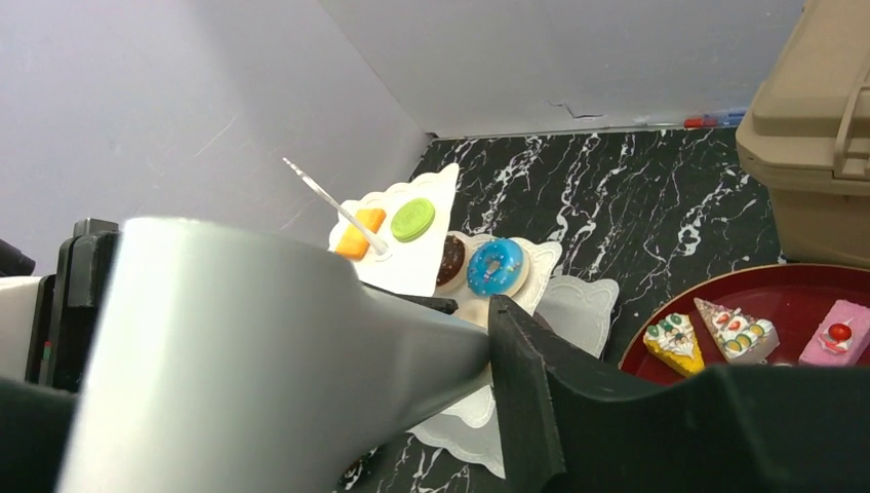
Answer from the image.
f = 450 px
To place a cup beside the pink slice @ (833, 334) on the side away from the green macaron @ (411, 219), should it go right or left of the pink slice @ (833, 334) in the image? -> right
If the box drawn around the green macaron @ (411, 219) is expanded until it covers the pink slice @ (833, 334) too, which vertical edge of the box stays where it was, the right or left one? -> left
